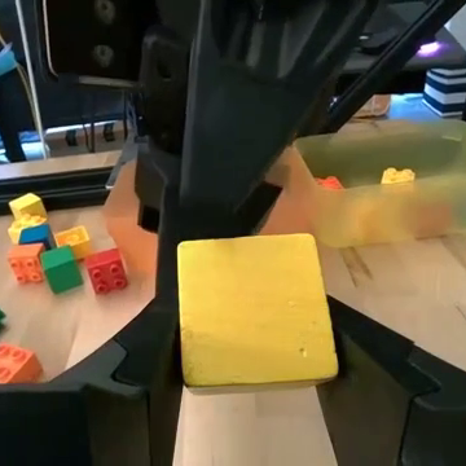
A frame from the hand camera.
1. Tell me how wide the yellow block at pixel (256, 311) is.
Options: 0.029 metres | 0.064 metres | 0.013 metres
0.029 metres
2. Find the distance between the yellow block at pixel (256, 311) and the camera.
Options: 0.057 metres | 0.117 metres | 0.082 metres | 0.168 metres
0.082 metres
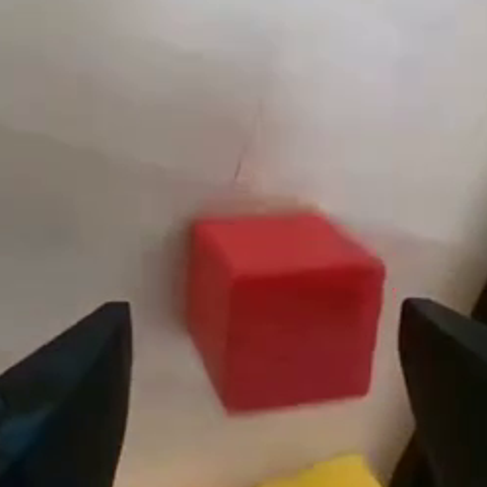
3. Tell me how wide the smooth red cube at pixel (282, 306) is.
Options: 0.040 metres | 0.029 metres
0.040 metres
4. Find the distance between the smooth red cube at pixel (282, 306) and the camera.
Options: 0.113 metres | 0.211 metres
0.113 metres
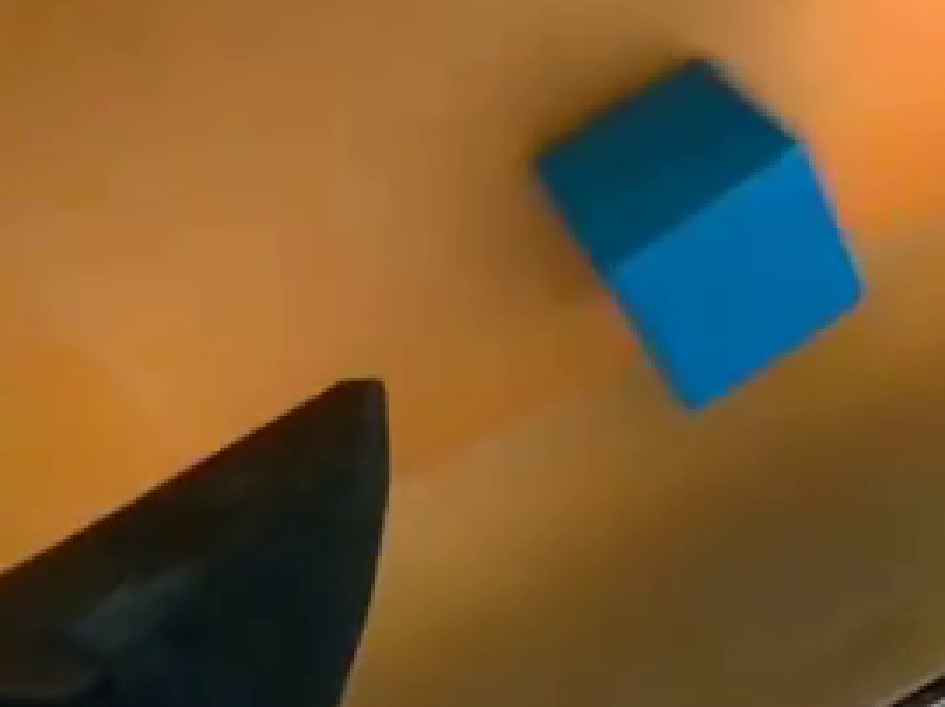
5. Tell me how wide the blue cube at pixel (698, 239) is.
Options: 0.030 metres | 0.047 metres
0.030 metres
6. Find the distance between the blue cube at pixel (698, 239) and the camera.
Options: 0.141 metres | 0.298 metres | 0.067 metres
0.141 metres
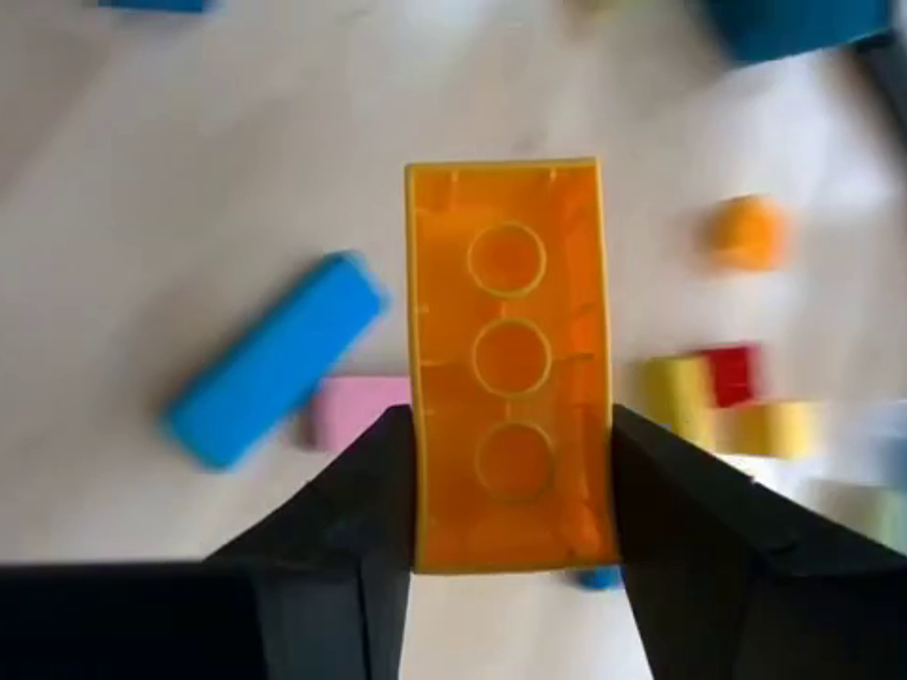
7. Tell me how wide the orange brick at pixel (505, 363) is.
Options: 0.049 metres | 0.032 metres | 0.021 metres | 0.076 metres
0.032 metres
8. Find the distance between the orange brick at pixel (505, 363) and the camera.
Options: 0.097 metres | 0.155 metres
0.097 metres
